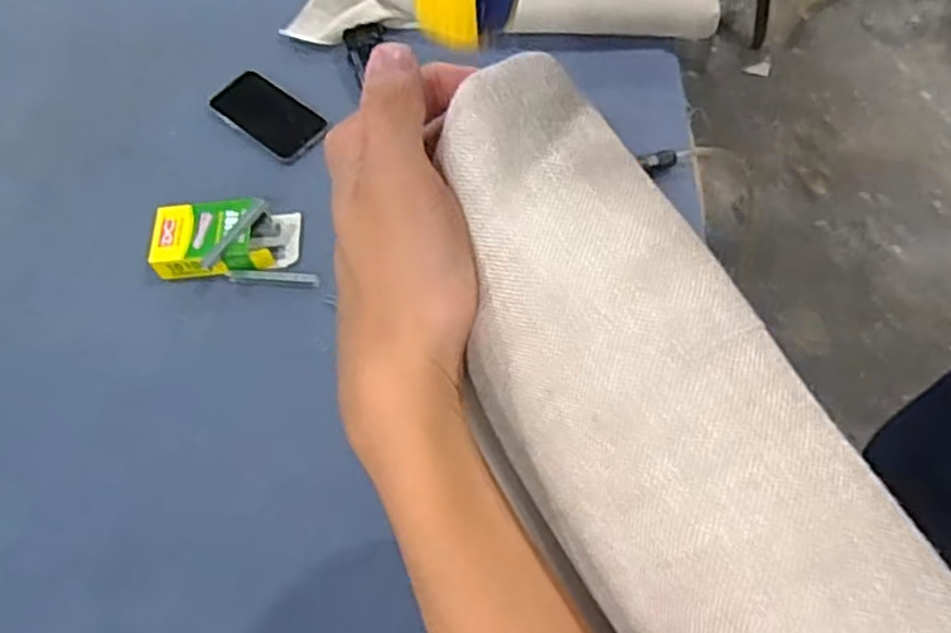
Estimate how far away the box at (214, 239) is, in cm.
82.1
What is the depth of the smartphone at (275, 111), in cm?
92.6
